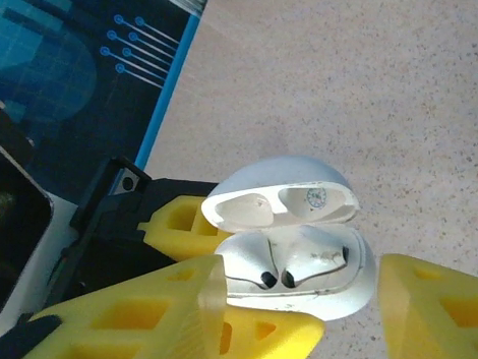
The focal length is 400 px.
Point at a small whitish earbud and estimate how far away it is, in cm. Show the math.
Pixel: (245, 251)
Edge pixels: (239, 234), (251, 280)
Apparent size = √((251 - 239)² + (280 - 234)²) = 48 px
True size ≈ 1.3 cm
Distance from the camera = focal length × true size / apparent size = 400 × 1.3 / 48 = 10.8 cm
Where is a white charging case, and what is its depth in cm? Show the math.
Pixel: (292, 200)
Edge pixels: (267, 160), (310, 313)
Apparent size = √((310 - 267)² + (313 - 160)²) = 159 px
True size ≈ 4.5 cm
Distance from the camera = focal length × true size / apparent size = 400 × 4.5 / 159 = 11.3 cm
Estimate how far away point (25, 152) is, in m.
0.132
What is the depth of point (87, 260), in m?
0.140
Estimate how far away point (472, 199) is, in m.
0.302
